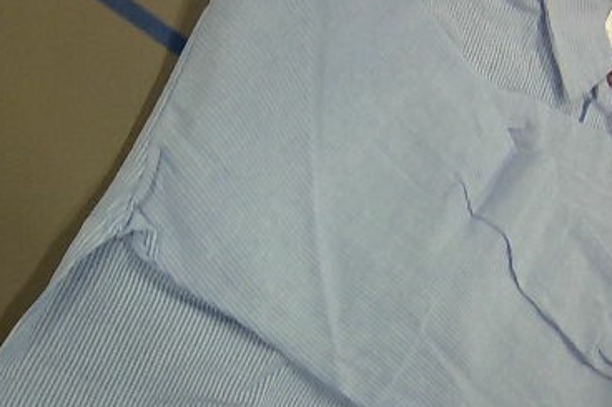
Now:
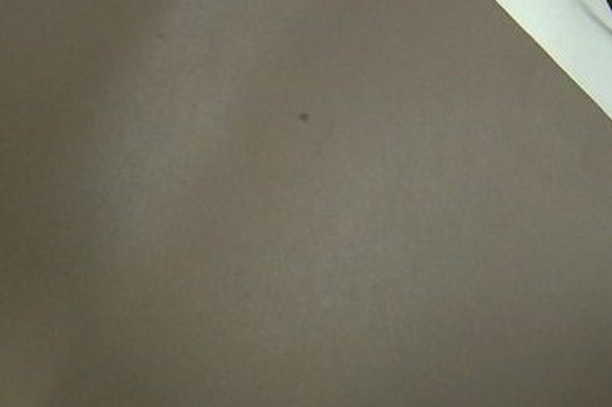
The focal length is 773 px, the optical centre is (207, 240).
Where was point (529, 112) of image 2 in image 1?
out of view
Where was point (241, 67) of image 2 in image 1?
out of view
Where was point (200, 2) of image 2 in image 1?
out of view
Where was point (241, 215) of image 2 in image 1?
out of view
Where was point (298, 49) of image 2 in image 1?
out of view
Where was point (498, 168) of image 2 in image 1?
out of view
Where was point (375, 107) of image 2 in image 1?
out of view
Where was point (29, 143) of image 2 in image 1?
out of view
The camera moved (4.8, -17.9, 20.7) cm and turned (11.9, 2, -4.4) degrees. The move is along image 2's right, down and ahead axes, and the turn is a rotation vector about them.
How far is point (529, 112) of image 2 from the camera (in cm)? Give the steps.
Match in image 1: out of view, so can't triangulate
Depth ≈ 34.2 cm
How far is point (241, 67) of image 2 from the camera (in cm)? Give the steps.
Match in image 1: out of view, so can't triangulate
Depth ≈ 27.9 cm
